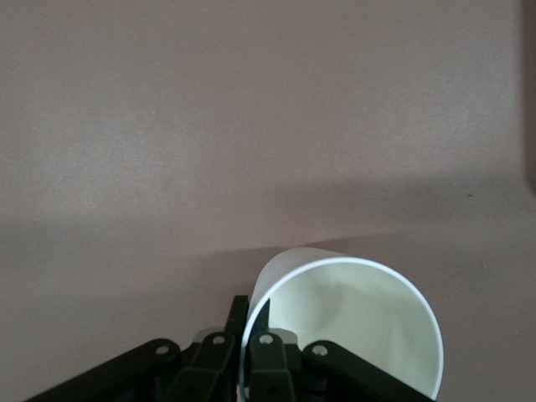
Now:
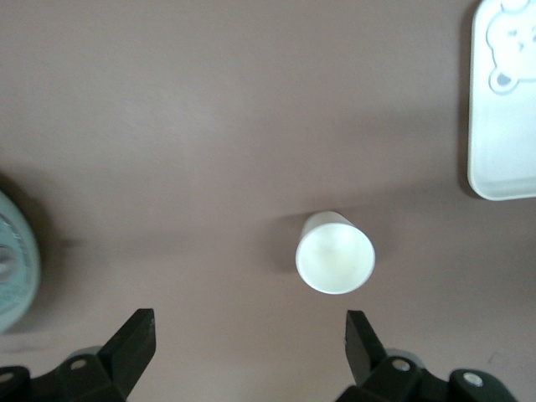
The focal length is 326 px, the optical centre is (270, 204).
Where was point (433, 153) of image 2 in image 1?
[481, 127]
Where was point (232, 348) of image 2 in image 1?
out of view
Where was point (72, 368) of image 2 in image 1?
on the gripper
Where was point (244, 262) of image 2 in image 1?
[136, 325]
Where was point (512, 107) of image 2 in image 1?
out of view
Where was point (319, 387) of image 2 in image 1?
out of view
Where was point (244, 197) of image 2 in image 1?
[140, 197]
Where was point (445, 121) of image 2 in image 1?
[499, 69]
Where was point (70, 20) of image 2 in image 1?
out of view
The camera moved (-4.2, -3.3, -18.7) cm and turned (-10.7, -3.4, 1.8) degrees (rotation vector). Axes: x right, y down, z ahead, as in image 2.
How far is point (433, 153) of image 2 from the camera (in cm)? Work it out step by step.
In image 1: (481, 127)
Lens distortion: small
Without the rotation = (481, 127) rotated by (10.7, 3.4, -1.8) degrees = (522, 46)
Parallax in y = 46 − 153 = -107 px
Pixels from centre = 46 − 204 = -158 px
Depth = (focal length × move down − pixels from centre × move ahead) / parallax = (326 × (-3.3) − (-158) × (-18.7)) / (-107) = (-1075.8 − 2954.6) / (-107) = -4030.4 / (-107) = 37.7 cm
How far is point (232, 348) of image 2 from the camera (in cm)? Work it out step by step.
In image 1: out of view, so can't triangulate
Depth ≈ 46.0 cm
